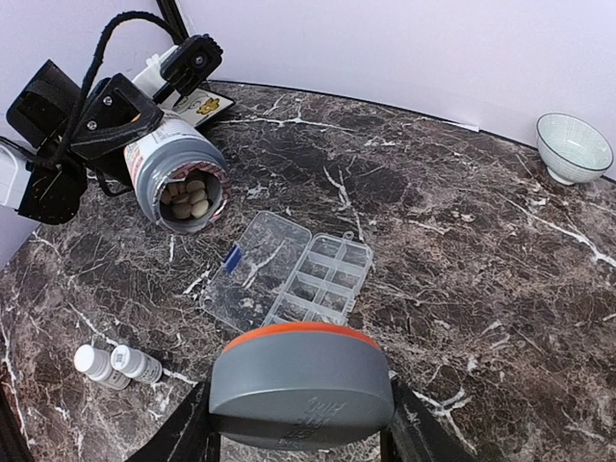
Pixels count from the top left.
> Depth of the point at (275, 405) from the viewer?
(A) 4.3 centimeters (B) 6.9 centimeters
B
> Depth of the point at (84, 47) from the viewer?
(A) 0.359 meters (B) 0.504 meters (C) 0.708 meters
B
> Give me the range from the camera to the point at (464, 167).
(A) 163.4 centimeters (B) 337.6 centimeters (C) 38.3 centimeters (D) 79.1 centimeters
C
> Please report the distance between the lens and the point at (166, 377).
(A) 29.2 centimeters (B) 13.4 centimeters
A
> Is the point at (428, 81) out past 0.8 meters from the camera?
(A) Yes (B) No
B
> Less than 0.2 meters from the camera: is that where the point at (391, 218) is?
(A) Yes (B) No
B
